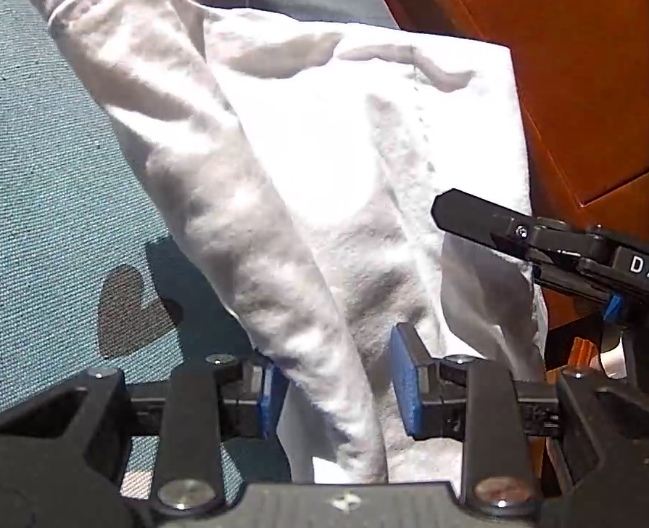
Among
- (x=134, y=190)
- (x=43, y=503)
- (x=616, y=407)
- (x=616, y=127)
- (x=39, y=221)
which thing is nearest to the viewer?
(x=43, y=503)

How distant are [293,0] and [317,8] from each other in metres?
0.032

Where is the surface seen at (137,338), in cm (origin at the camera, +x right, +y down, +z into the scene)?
(-7.4, 3.1, 20.7)

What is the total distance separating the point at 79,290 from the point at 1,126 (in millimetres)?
74

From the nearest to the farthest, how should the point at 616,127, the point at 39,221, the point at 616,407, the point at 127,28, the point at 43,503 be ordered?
the point at 43,503 → the point at 616,407 → the point at 127,28 → the point at 39,221 → the point at 616,127

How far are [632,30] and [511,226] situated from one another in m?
0.448

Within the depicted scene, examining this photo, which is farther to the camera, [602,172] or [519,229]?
[602,172]

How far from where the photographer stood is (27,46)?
8.10 inches

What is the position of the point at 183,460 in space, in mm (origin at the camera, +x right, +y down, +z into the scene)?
(-21, 29, 74)

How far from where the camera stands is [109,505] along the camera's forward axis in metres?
0.062

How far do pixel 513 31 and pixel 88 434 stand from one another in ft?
1.968

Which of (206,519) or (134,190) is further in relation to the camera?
(134,190)

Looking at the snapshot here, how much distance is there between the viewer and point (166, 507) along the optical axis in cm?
6.5

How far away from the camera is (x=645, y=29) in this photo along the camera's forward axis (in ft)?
1.576

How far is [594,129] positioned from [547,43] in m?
0.110

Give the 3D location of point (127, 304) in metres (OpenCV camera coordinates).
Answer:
(-0.079, 0.017, 0.209)

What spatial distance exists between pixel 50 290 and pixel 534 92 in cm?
53.7

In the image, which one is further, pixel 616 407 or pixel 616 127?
pixel 616 127

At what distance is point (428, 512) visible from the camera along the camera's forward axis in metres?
0.064

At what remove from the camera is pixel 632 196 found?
1.760 feet

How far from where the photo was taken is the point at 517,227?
210mm

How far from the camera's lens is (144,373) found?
204mm

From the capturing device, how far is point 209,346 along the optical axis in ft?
0.761
